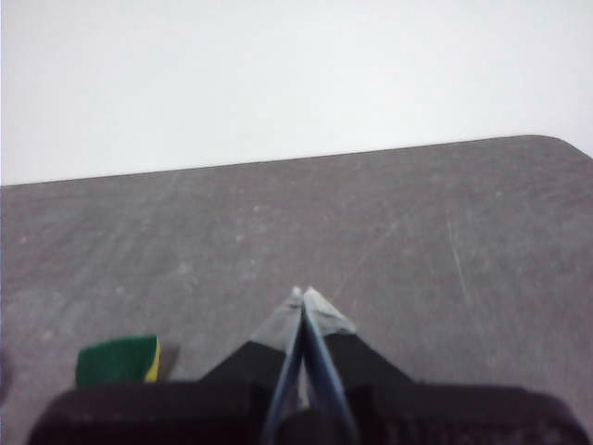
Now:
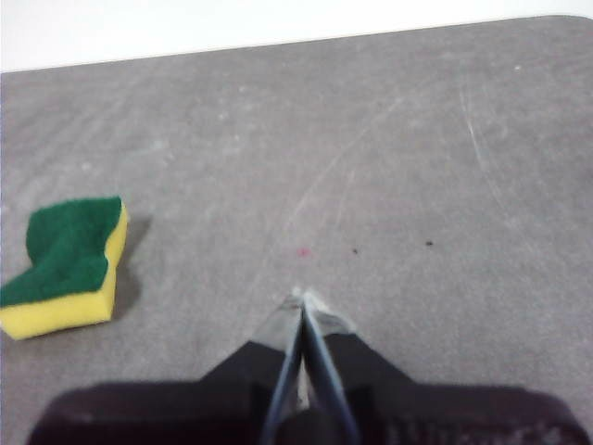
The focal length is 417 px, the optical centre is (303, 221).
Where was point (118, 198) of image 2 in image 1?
[154, 337]
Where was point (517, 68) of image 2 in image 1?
[498, 194]
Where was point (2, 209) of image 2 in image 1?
[46, 334]
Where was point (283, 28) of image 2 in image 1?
[291, 146]
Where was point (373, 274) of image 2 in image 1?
hidden
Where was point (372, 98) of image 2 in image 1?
[370, 222]
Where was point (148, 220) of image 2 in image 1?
[177, 350]
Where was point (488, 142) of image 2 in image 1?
[472, 274]
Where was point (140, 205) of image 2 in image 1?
[169, 334]
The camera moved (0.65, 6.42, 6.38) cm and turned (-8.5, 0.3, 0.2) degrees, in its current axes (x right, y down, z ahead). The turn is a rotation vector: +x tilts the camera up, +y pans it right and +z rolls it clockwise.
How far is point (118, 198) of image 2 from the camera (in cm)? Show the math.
In image 1: (154, 337)
Lens distortion: small
Without the rotation = (154, 337) rotated by (8.5, -0.3, -0.2) degrees = (156, 273)
Shift in y = 273 - 198 = 75 px
Pixels from centre = 273 - 221 = 52 px
Depth = (focal length * move down - pixels from centre * move ahead) / shift = (417 * 6.42 - 52 * 6.38) / 75 = (2677.14 - 331.76) / 75 = 2345.38 / 75 = 31.3 cm
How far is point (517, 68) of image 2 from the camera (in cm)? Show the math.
In image 1: (498, 194)
Lens distortion: small
Without the rotation = (498, 194) rotated by (8.5, -0.3, -0.2) degrees = (499, 130)
Shift in y = 130 - 68 = 62 px
Pixels from centre = 130 - 221 = -91 px
Depth = (focal length * move down - pixels from centre * move ahead) / shift = (417 * 6.42 - (-91) * 6.38) / 62 = (2677.14 - (-580.58)) / 62 = 3257.72 / 62 = 52.5 cm
